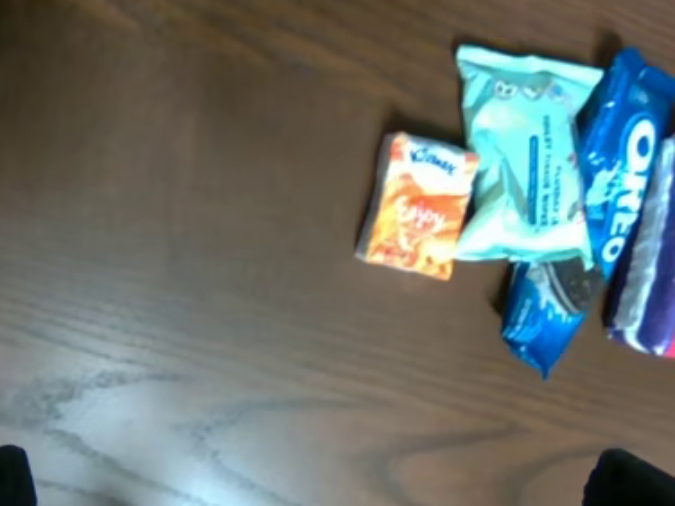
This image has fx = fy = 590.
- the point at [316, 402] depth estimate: 348 millimeters
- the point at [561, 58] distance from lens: 366 millimeters
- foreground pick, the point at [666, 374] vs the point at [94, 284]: The point at [94, 284]
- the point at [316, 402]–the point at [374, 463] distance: 55 millimeters
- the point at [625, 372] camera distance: 395 millimeters
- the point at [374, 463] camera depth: 359 millimeters
